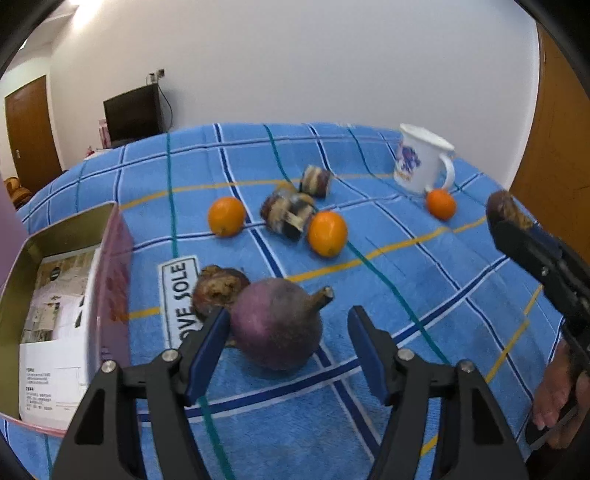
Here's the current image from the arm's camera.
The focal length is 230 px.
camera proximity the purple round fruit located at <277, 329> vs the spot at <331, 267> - the purple round fruit located at <277, 329>
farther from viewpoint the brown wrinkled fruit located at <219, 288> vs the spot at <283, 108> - the spot at <283, 108>
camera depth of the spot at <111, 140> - 139.2 cm
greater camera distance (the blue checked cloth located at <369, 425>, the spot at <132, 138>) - the spot at <132, 138>
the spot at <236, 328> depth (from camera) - 10.5 cm
